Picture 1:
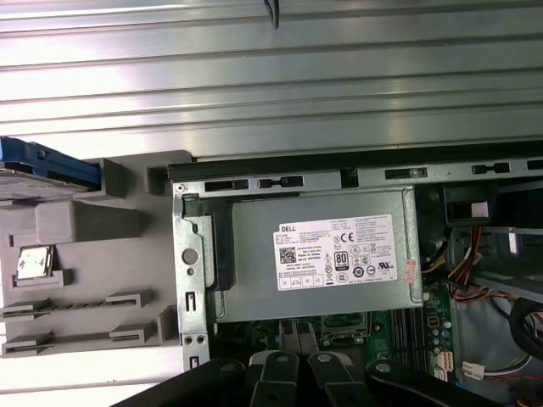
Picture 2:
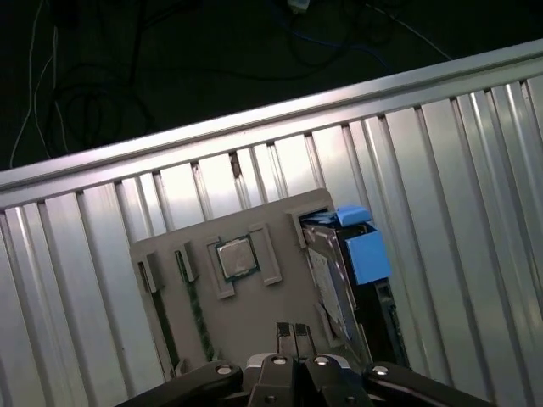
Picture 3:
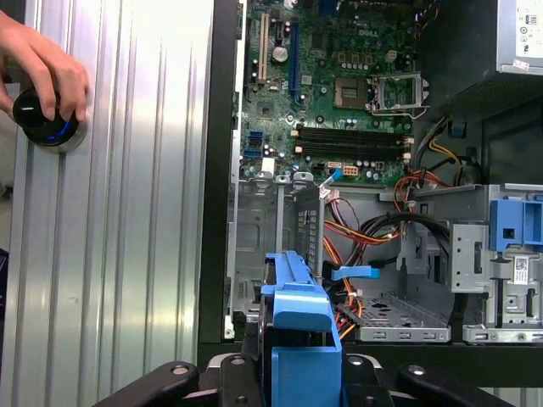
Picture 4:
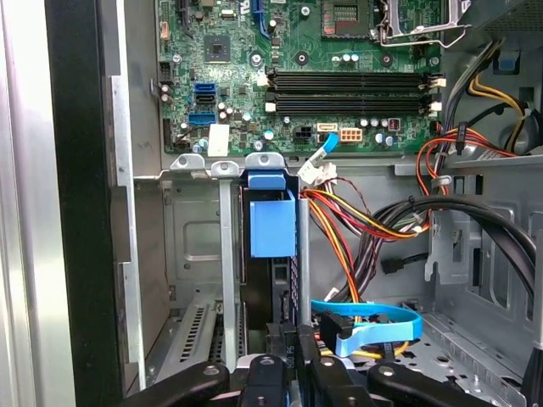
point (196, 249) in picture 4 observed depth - 306 mm.
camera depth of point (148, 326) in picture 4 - 226 mm.
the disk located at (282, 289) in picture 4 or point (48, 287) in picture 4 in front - The disk located at (282, 289) in picture 4.
